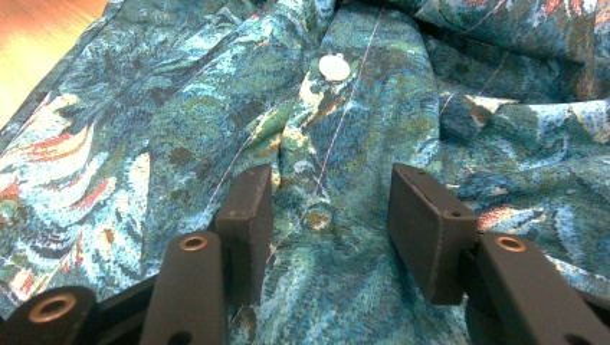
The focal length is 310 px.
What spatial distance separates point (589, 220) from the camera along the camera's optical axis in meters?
0.102

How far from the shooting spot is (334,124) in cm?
12.6

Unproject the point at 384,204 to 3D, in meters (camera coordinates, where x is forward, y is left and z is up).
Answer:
(0.104, -0.027, -0.011)

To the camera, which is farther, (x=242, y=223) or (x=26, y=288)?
(x=26, y=288)

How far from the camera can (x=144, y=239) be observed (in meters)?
0.106

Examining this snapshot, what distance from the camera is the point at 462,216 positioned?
65 mm

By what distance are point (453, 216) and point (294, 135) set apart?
7.1cm

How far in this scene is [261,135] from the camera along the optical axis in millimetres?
126

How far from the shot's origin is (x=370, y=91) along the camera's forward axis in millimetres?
133

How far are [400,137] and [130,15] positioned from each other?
0.167 m

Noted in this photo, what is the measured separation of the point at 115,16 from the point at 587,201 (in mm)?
239

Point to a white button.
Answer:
(333, 66)

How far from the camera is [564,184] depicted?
109mm

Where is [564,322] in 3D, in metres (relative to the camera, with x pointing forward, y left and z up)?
(0.046, -0.038, -0.022)

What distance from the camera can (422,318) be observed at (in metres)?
0.083

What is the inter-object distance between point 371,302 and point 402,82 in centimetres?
9.0

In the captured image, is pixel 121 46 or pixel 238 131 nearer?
pixel 238 131

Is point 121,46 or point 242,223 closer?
point 242,223
